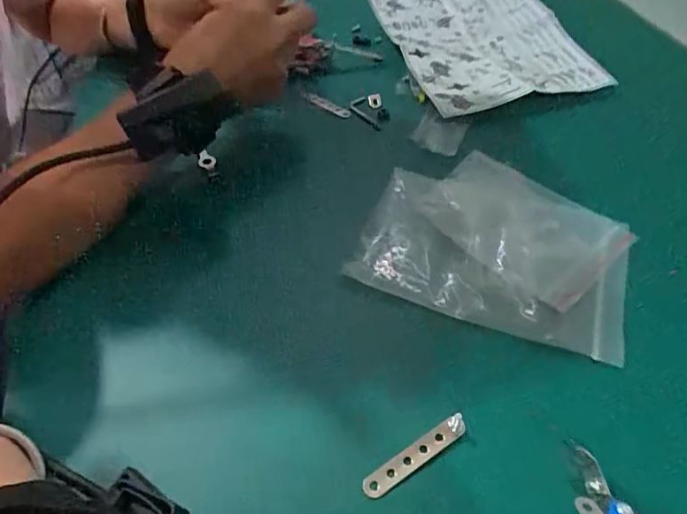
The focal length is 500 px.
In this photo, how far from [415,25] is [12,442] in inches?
19.86

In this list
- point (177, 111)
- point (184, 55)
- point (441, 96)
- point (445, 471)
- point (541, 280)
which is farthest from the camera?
point (184, 55)

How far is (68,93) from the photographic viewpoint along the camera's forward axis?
937 mm

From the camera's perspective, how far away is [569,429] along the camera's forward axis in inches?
9.79

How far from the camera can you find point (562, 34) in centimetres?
49.6

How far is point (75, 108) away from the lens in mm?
970

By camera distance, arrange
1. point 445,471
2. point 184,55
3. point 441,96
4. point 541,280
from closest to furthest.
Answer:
point 445,471
point 541,280
point 441,96
point 184,55

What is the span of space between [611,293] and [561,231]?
5.1 centimetres

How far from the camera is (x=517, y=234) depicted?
325mm

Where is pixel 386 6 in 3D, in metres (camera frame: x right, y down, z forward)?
(0.046, -0.271, 0.546)

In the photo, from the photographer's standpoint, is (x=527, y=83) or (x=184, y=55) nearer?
(x=527, y=83)

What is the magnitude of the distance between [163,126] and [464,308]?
9.74 inches

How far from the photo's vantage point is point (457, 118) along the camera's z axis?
429 millimetres

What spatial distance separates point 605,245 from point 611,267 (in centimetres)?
1.8

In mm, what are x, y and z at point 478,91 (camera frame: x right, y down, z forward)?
(122, -150, 458)

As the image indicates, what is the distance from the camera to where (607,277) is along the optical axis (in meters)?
0.306

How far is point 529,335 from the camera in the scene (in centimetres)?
28.7

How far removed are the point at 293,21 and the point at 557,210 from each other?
0.249 meters

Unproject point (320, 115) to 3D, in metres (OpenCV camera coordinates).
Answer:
(-0.022, -0.130, 0.463)

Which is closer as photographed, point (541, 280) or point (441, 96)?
point (541, 280)

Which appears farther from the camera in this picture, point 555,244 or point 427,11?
point 427,11

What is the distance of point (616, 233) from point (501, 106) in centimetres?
15.4

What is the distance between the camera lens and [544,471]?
9.31 inches
